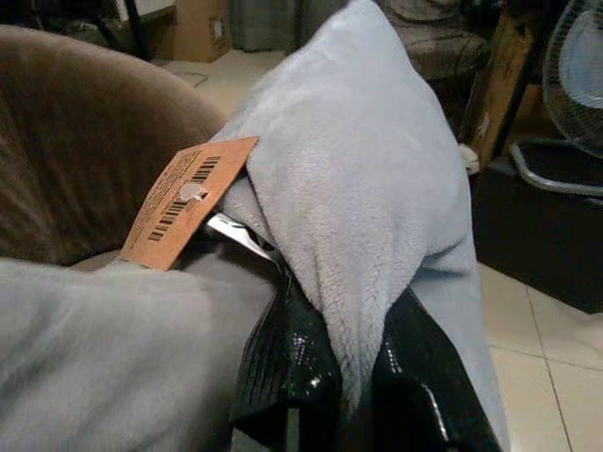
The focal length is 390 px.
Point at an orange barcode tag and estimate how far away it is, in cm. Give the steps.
Position in the image: (187, 201)
Edges: (135, 262), (223, 141)
Size in pixels = √((223 - 135)² + (262 - 141)²) = 150 px
Physical size ≈ 4.8 cm
Depth = focal length × physical size / size in pixels = 390 × 4.8 / 150 = 12.5 cm
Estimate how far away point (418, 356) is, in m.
0.06
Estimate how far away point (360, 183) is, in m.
0.09
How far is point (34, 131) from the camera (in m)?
0.54
